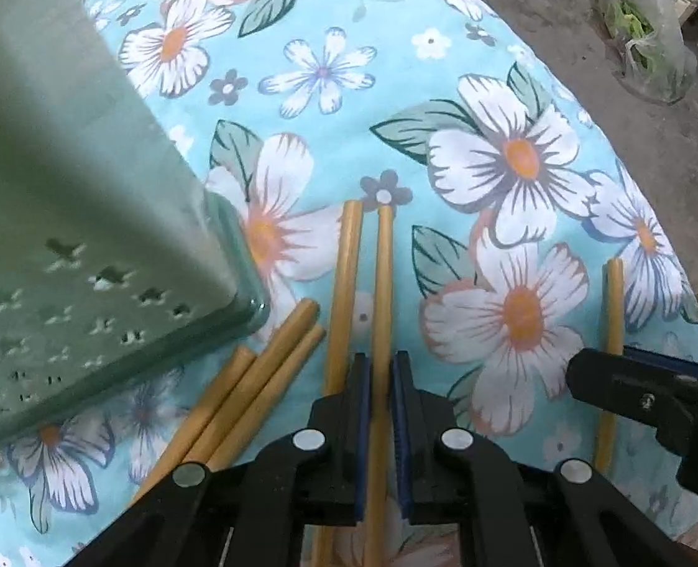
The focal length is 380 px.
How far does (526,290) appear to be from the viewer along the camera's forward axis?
0.402 ft

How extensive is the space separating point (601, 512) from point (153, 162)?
11.4cm

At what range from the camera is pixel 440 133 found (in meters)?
0.13

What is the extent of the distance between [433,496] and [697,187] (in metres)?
1.10

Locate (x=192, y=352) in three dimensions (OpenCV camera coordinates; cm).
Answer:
(-5.2, 2.3, 11.8)

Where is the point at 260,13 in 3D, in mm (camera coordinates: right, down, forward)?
(-44, -127, 144)

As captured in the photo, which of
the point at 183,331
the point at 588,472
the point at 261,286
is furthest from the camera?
the point at 261,286

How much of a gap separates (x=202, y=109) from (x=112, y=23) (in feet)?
0.36

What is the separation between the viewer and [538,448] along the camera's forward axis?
11.2 centimetres

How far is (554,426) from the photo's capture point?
113 millimetres

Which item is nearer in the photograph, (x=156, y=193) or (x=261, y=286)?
(x=156, y=193)

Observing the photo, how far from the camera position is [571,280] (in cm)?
12.2

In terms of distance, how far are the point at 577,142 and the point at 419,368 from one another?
0.11m

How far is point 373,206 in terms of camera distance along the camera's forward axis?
0.13 m

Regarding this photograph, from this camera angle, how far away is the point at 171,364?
4.70 inches

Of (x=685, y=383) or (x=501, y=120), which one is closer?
(x=685, y=383)

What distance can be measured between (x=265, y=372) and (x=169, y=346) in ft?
0.11

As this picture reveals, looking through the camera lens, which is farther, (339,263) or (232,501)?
(339,263)

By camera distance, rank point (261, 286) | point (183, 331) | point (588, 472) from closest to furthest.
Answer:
point (588, 472) → point (183, 331) → point (261, 286)

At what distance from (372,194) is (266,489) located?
10.0cm

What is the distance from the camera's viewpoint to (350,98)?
13.7cm

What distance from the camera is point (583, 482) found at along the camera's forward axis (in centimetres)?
5.9

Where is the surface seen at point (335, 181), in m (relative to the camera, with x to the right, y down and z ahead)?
(-0.005, -0.036, 0.133)
